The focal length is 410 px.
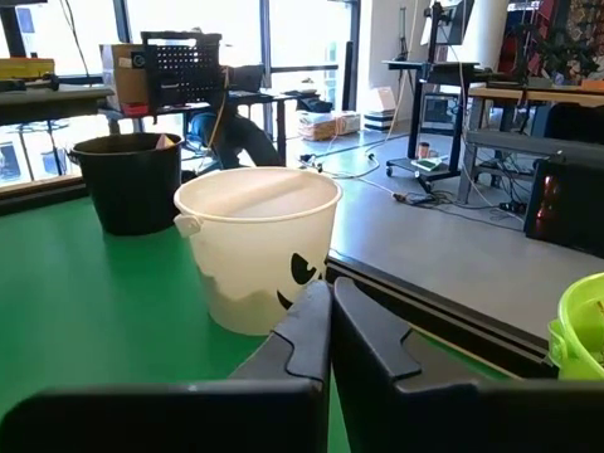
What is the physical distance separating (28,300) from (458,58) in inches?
143.06

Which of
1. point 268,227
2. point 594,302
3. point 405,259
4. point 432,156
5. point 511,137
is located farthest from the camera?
point 432,156

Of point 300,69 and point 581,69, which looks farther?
point 300,69

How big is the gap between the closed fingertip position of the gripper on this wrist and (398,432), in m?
0.054

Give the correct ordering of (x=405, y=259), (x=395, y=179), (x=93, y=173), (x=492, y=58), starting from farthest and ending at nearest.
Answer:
(x=395, y=179), (x=492, y=58), (x=405, y=259), (x=93, y=173)

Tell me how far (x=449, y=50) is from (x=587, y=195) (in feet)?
5.829

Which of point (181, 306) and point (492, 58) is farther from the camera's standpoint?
point (492, 58)

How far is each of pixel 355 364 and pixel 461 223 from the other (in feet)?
9.910

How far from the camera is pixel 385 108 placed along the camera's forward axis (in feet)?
18.043

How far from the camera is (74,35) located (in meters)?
2.986

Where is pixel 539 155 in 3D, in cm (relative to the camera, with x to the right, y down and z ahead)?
(158.9, -47.6, 275.6)

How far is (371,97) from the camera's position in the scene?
540.5 centimetres

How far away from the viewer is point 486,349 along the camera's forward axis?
33.0 centimetres

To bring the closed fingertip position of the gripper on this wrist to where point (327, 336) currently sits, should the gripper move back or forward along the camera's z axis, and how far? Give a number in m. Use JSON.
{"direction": "back", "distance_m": 0.036}

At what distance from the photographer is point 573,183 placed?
2480 mm

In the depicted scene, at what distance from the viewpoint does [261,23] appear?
425.8cm

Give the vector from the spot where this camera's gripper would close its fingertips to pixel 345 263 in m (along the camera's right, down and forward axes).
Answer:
(0.040, 0.022, 0.346)

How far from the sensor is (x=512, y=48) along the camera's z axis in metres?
3.165

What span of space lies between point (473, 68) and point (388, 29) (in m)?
2.426

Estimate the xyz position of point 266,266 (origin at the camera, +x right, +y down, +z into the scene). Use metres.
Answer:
(-0.029, 0.032, 0.329)

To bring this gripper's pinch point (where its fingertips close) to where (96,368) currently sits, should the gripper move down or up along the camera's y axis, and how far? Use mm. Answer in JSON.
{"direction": "down", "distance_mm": 92}

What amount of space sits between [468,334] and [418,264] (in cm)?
205.5

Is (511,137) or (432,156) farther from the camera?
(432,156)

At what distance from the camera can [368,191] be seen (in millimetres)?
3550

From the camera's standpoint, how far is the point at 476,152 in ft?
10.849

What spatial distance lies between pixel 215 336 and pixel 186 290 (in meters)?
0.088

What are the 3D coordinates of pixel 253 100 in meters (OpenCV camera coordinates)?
(-0.407, -1.063, 3.435)
